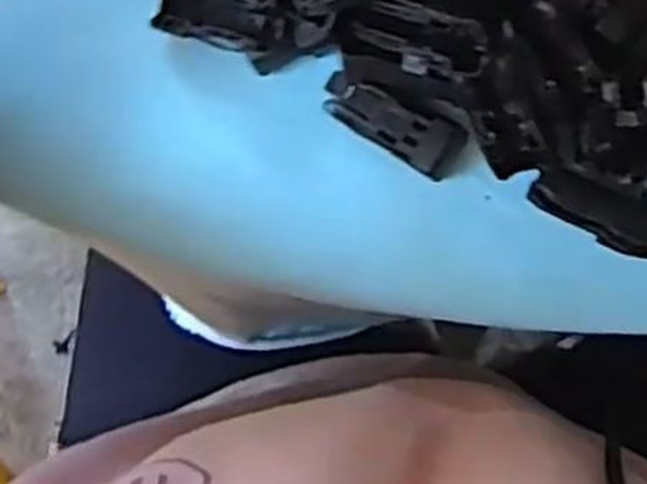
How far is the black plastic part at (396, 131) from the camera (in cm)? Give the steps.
Opposite edges: (332, 75), (460, 156)
Actual size: about 4.9 cm
Size in pixels = sqrt((460 - 332)^2 + (156 - 75)^2) = 151 px
Focal length: about 1000 px
Depth = focal length * actual size / size in pixels = 1000 * 4.9 / 151 = 32.5 cm
